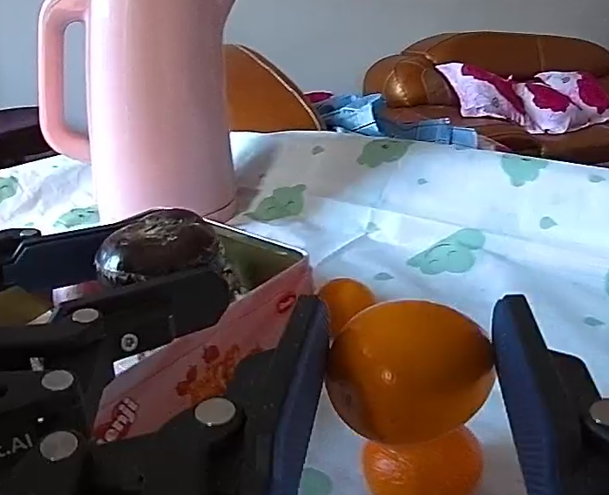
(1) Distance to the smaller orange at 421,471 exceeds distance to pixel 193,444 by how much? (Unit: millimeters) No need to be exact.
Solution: Approximately 108 mm.
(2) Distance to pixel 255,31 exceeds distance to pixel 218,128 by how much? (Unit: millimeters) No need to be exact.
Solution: Approximately 2037 mm.
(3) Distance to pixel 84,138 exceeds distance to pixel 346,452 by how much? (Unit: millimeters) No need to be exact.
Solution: Approximately 259 mm.
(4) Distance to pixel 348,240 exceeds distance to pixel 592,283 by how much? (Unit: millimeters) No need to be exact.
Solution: Approximately 95 mm.
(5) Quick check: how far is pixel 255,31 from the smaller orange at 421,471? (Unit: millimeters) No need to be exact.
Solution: Approximately 2607 mm.
